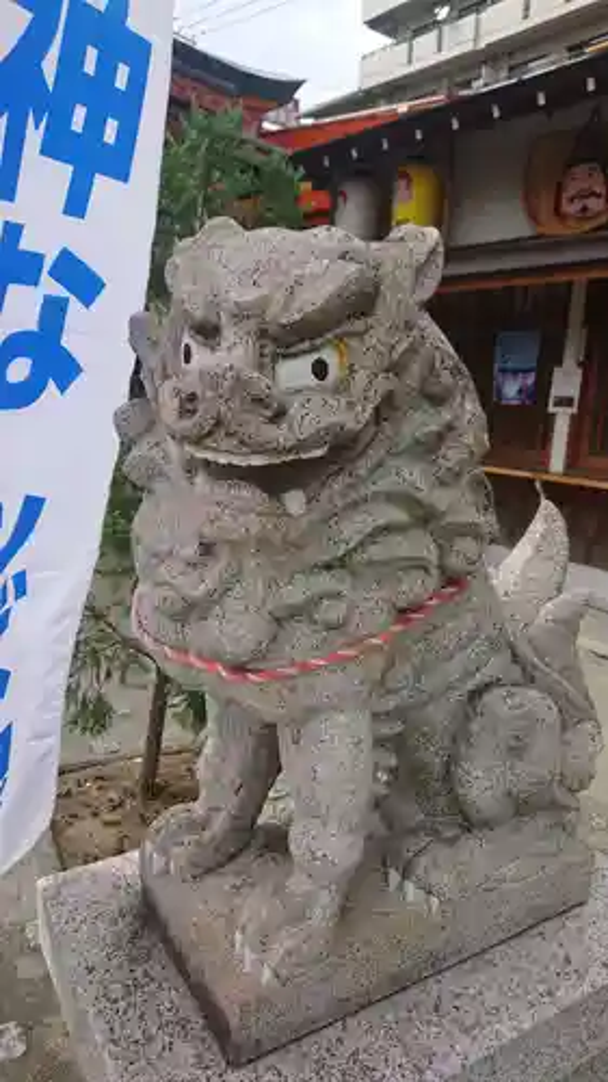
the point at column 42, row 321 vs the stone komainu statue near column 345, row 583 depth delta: 31.3 centimeters
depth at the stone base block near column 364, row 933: 119.4 centimeters
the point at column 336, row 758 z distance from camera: 111.1 centimeters
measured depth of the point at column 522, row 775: 123.7 centimeters
